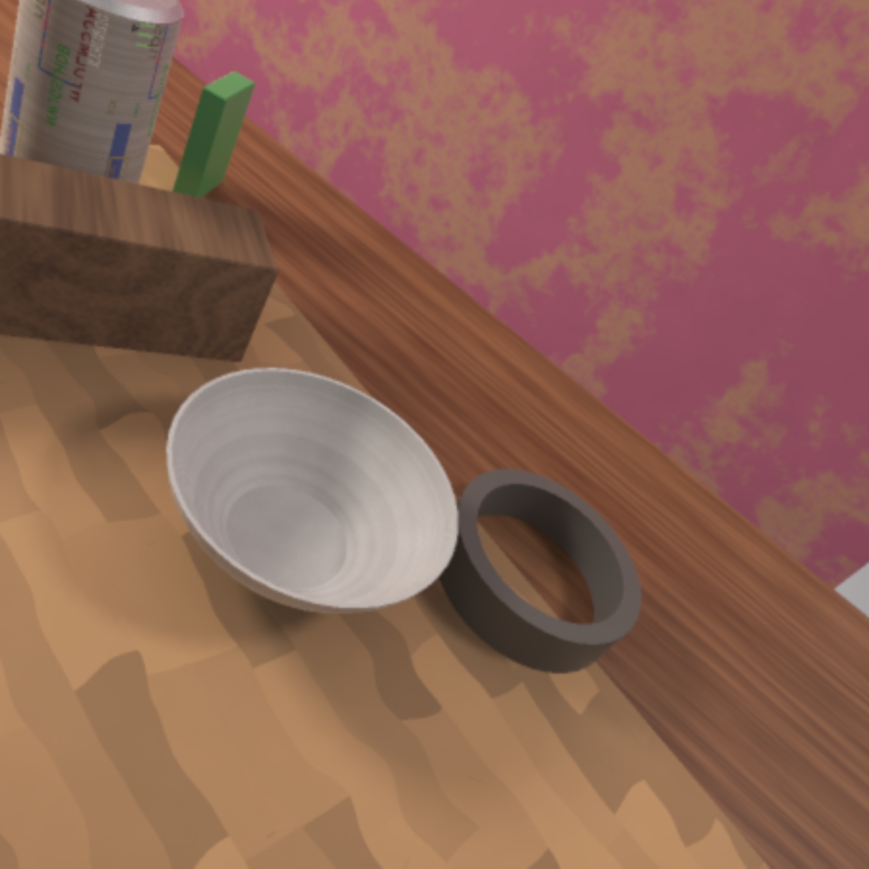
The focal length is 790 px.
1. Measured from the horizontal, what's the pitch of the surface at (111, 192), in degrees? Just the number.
0
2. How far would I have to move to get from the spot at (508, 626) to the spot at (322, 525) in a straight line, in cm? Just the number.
8.7
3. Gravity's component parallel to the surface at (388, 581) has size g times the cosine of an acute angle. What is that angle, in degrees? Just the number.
41
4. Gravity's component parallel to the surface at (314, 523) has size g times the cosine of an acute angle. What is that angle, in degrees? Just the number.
90
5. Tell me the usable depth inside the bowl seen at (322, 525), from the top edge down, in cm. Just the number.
3.8
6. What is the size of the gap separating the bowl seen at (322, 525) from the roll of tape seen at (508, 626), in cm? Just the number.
1.7
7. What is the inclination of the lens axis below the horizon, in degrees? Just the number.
36
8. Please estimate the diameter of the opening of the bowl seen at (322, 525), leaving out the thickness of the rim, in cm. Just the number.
11.3
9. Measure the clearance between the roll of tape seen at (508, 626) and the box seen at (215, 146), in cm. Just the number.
24.7
